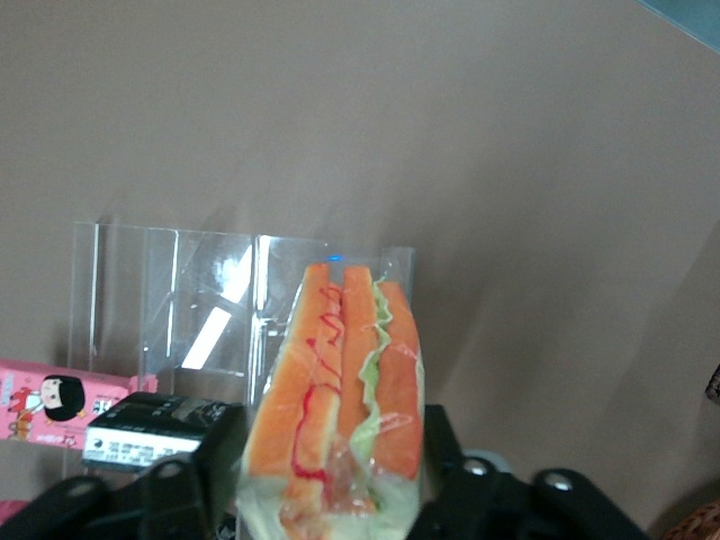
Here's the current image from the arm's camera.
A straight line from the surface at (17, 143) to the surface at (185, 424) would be 29.0 cm long.
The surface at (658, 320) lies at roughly 36.6 cm from the camera.
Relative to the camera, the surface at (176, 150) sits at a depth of 35.2 cm.
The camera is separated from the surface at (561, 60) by 35.3 cm.
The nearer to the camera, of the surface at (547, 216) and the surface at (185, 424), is the surface at (185, 424).
